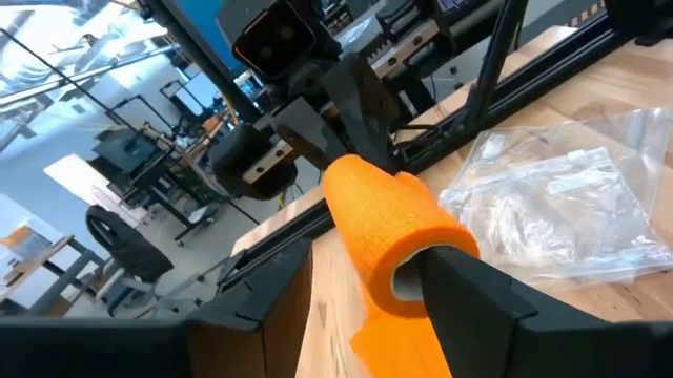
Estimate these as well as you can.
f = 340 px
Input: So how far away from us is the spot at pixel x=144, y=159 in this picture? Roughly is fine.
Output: approximately 149 in
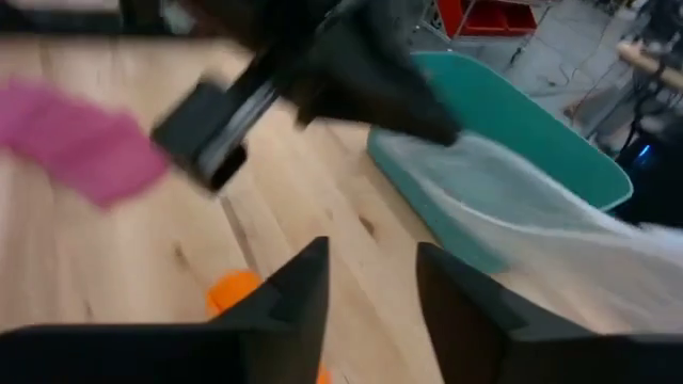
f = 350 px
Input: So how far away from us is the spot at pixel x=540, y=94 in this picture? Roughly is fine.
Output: approximately 122 in
